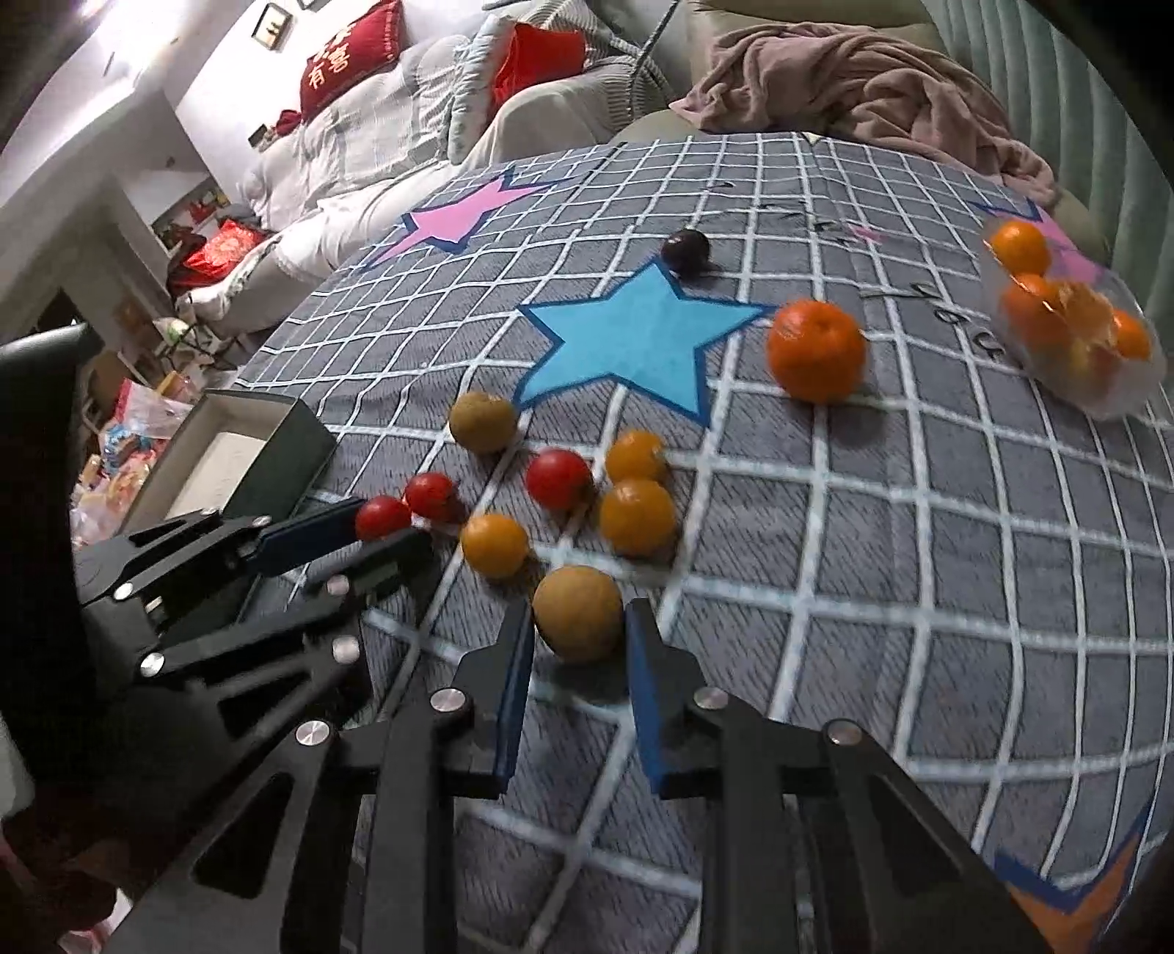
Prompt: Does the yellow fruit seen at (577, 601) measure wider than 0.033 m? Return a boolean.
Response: False

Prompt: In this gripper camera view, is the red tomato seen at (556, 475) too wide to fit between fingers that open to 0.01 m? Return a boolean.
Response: True

